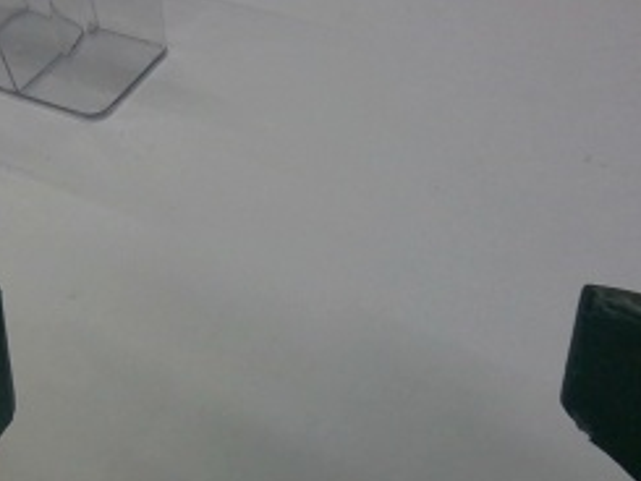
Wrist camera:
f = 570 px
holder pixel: column 37, row 27
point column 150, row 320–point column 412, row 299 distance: 3 inches
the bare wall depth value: Bare wall not visible
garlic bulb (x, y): Can't see any garlic bulb
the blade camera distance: Not in this picture
